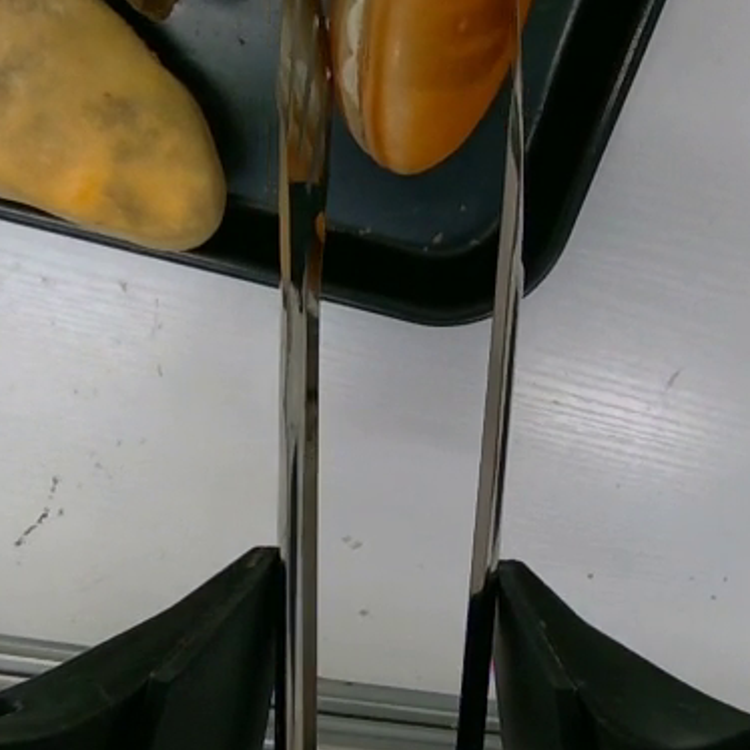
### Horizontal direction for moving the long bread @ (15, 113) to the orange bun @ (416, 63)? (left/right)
right

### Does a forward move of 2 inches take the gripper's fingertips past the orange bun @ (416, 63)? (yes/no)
no

